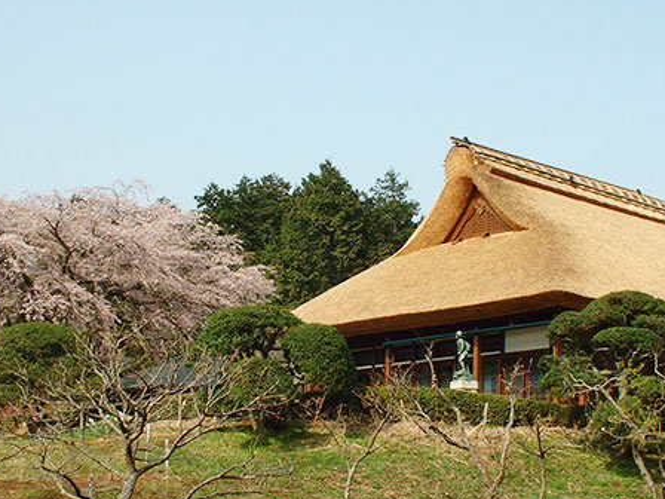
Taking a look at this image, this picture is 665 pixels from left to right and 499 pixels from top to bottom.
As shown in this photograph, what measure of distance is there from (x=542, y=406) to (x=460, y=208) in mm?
8537

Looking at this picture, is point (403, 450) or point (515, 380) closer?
point (403, 450)

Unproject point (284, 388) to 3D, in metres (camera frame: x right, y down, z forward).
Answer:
(-0.83, 2.38, 17.69)

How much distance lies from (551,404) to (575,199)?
33.6 feet

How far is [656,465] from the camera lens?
1762 centimetres

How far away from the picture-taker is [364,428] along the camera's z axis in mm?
19109

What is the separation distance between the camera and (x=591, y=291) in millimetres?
20289

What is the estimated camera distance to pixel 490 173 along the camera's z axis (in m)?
26.5

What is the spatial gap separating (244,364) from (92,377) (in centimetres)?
300

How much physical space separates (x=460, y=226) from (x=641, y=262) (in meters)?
5.00

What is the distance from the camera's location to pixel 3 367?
18.7 metres

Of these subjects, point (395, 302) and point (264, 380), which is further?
point (395, 302)

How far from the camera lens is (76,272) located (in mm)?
24819

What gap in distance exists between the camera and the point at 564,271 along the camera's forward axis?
2059 centimetres

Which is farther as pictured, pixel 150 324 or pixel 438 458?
pixel 150 324

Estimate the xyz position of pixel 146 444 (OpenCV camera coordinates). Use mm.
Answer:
(-3209, 3364, 17815)

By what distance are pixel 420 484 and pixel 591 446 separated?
3.83 meters

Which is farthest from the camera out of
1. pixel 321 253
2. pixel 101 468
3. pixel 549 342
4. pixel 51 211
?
pixel 321 253

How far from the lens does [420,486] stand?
51.4ft

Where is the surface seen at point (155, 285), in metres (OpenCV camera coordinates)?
(-4.44, 0.91, 25.98)

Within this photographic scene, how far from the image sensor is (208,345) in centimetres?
1868

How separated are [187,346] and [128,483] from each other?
25.1 feet

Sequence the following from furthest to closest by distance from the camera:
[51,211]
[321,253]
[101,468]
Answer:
1. [321,253]
2. [51,211]
3. [101,468]
